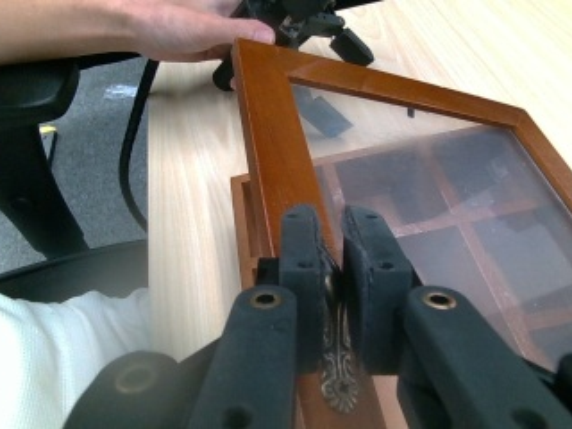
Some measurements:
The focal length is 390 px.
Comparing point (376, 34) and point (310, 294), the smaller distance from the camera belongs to point (310, 294).
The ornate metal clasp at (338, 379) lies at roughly 9 cm from the camera.
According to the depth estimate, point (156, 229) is 31 cm from the camera.
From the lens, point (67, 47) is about 33 cm away.
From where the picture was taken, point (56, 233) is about 47 cm away.
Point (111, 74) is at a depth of 154 cm.
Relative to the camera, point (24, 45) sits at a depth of 32 cm.
